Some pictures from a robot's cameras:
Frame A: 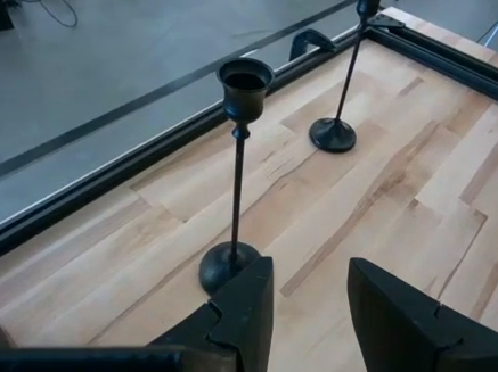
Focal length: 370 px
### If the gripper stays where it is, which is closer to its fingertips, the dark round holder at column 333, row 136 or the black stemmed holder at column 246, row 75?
the black stemmed holder

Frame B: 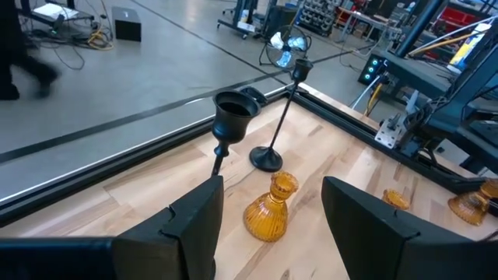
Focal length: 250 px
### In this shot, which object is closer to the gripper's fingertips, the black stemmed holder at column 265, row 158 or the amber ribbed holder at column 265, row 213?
the amber ribbed holder

